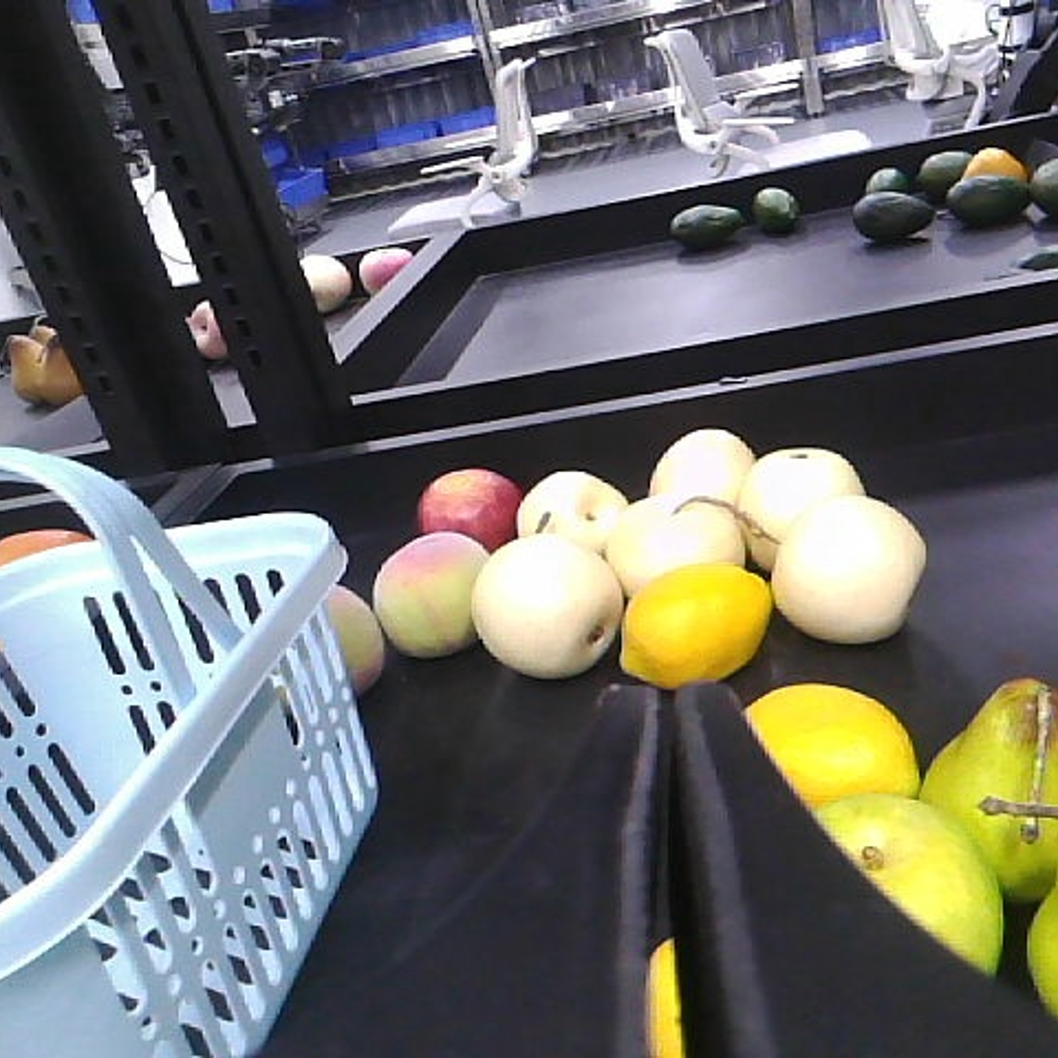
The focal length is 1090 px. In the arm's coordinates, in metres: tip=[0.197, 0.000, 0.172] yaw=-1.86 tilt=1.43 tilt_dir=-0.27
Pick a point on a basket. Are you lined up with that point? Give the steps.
Basket: at (166, 772)
Spot straight below the gripper: below the picture
Offset right in the picture ≈ -0.182 m
Offset up in the picture ≈ 0.180 m
Picture right, in the arm's axes = (cos(yaw), sin(yaw)) = (cos(-1.86), sin(-1.86)) = (-0.285, -0.958)
Picture up, in the arm's axes = (-sin(yaw), cos(yaw)) = (0.958, -0.285)
Move = offset right × picture right + offset up × picture up = -0.182 × (-0.285, -0.958) + 0.180 × (0.958, -0.285) = (0.224, 0.123) m
Goal = tip + move = (0.197, 0.000) + (0.224, 0.123) = (0.421, 0.123) m
Distance to move = √(0.224² + 0.123²) = 0.256 m
Lined up (within 0.02 m)? 0.256 ≥ 0.02, so no
